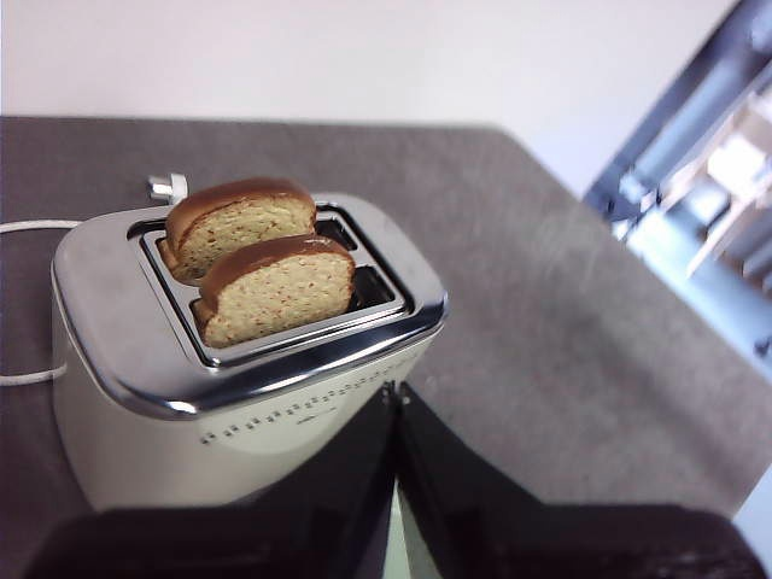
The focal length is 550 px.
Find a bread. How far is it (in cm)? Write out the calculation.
Location: (272, 286)
Endpoints: (194, 308), (353, 263)
Span in the image = √((353 − 194)² + (308 − 263)²) = 165 px
True span ≈ 10.1 cm
Depth = focal length × true span / span in the image = 550 × 10.1 / 165 = 33.7 cm
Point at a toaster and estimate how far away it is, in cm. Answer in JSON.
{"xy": [173, 421], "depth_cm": 29.0}
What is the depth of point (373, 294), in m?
0.406
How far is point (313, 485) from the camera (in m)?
0.084
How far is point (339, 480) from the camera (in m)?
0.086
